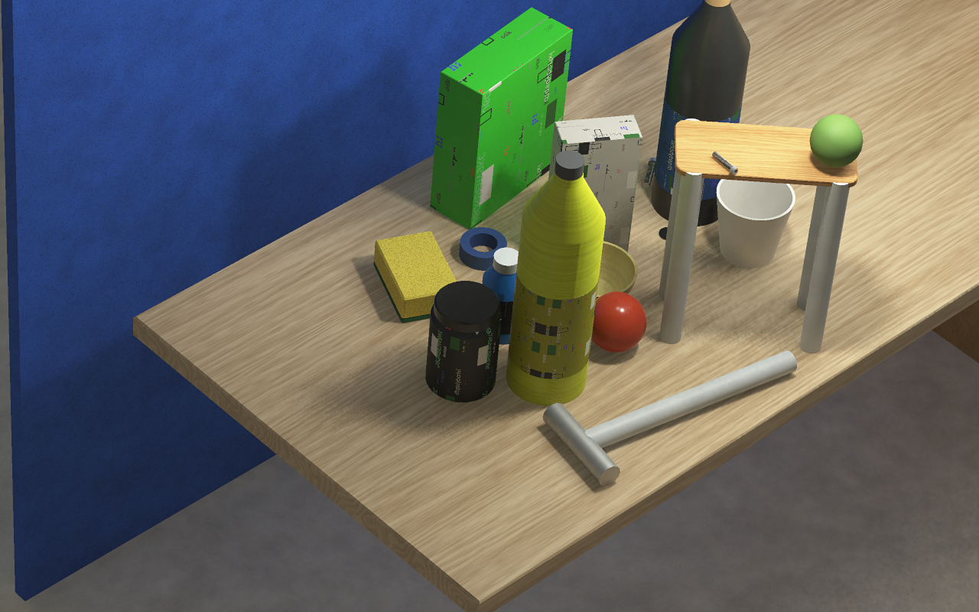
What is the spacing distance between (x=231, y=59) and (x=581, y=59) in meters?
0.672

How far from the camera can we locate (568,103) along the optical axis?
14.264ft

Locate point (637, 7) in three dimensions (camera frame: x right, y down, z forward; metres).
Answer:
(0.193, -0.390, 4.771)

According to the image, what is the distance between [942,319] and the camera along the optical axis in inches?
163.01

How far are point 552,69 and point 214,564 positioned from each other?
0.853m

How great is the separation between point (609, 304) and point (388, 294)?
25.8 cm

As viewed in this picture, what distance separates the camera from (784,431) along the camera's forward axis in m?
4.839

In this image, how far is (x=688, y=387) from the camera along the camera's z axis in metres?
3.995

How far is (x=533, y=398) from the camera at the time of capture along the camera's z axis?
3.954 meters

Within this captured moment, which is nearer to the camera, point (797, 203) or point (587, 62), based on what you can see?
point (797, 203)

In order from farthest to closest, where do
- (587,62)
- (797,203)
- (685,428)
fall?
(587,62) > (797,203) > (685,428)

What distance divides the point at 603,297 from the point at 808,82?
21.63 inches

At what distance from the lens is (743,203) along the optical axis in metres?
4.169

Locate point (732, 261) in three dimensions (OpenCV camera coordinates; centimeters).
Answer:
(27.6, -5.1, 414.9)

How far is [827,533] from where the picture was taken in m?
4.704

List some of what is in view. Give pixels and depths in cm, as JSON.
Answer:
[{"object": "box", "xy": [499, 117], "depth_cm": 408.7}]

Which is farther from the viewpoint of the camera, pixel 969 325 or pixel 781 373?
pixel 969 325

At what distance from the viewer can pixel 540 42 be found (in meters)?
4.108
